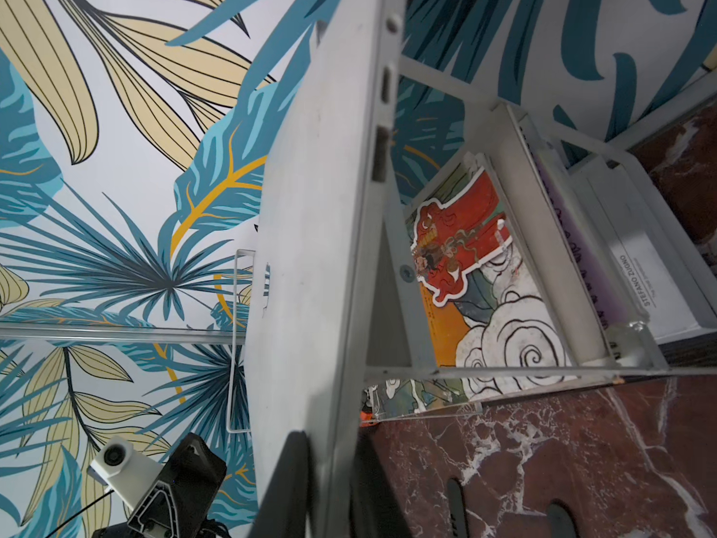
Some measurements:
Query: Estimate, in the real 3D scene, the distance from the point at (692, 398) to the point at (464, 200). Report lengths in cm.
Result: roughly 26.9 cm
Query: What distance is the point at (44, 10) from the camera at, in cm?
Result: roughly 22.9 cm
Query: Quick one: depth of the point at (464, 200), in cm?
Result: roughly 28.6 cm
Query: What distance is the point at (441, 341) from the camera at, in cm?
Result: roughly 30.4 cm
